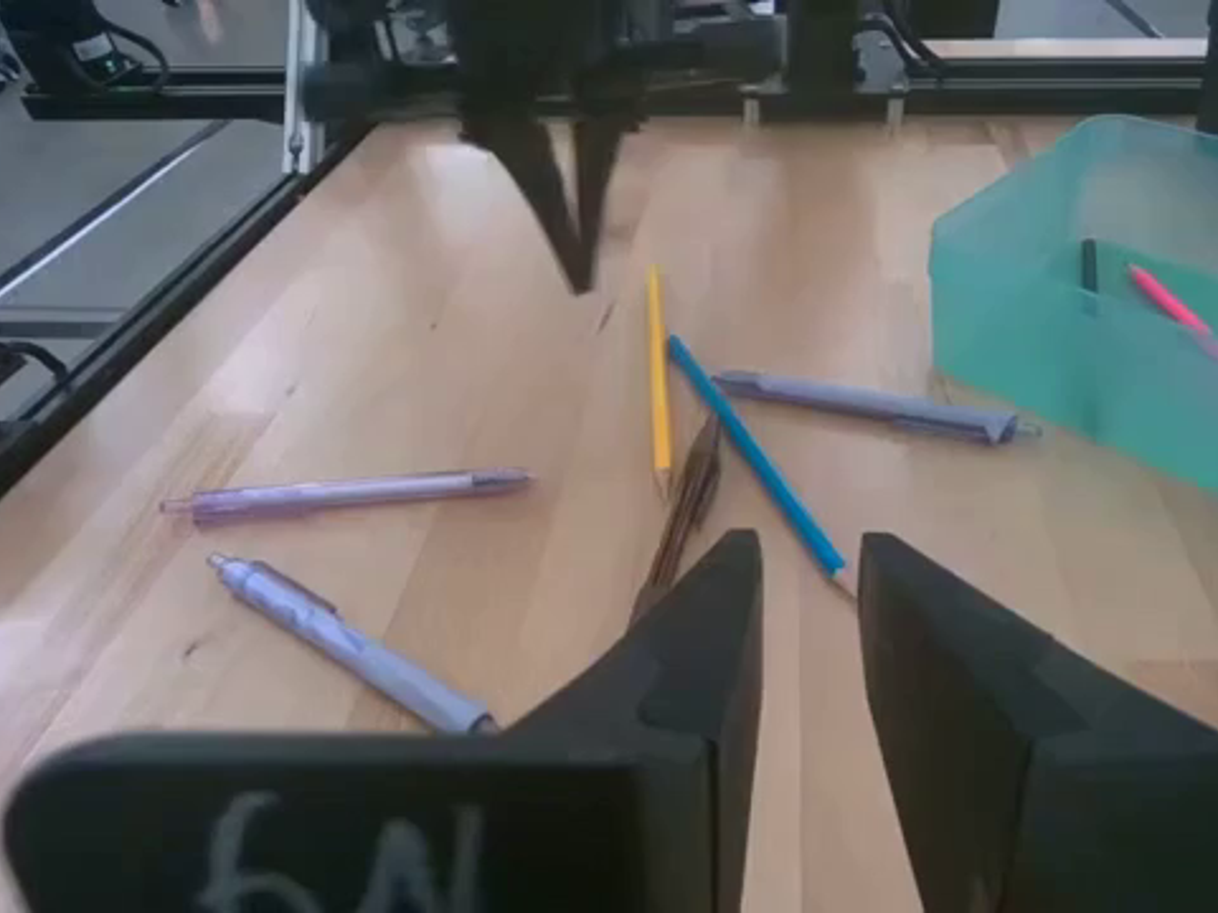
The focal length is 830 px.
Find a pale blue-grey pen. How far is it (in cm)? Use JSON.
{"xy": [988, 427], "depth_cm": 34.4}
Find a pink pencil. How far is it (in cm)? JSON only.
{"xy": [1140, 275], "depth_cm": 44.1}
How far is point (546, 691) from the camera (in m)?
0.263
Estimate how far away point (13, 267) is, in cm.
217.5
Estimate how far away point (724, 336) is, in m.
0.415
